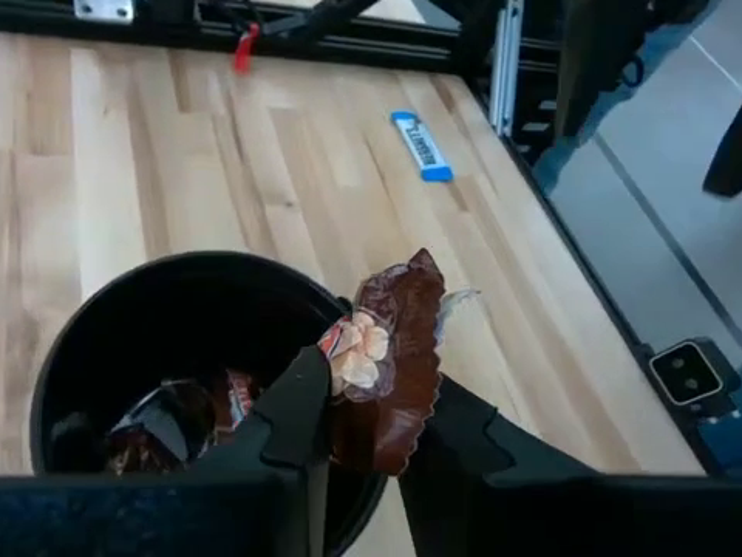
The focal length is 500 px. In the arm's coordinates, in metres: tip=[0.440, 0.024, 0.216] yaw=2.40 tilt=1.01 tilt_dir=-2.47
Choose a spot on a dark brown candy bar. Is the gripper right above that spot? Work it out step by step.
Dark brown candy bar: pixel (390, 359)
Where the gripper would land: (360, 370)
Offset right in the image: about -0.003 m
Offset up in the image: about -0.009 m (measured in the arm's xy plane; from this camera angle, the point appears above the landing spot)
Image right, in the arm's axes = (cos(yaw), sin(yaw)) = (cos(2.40), sin(2.40)) = (-0.737, 0.675)
Image up, in the arm's axes = (-sin(yaw), cos(yaw)) = (-0.675, -0.737)
Move = offset right * image right + offset up * image up = -0.003 * (-0.737, 0.675) + (-0.009) * (-0.675, -0.737) = (0.008, 0.005) m
New position = tip + move = (0.440, 0.024) + (0.008, 0.005) = (0.448, 0.029) m
Length of the move = sqrt(0.008^2 + 0.005^2) = 0.009 m
Lined up (within 0.02 m)? 0.009 < 0.02, so yes
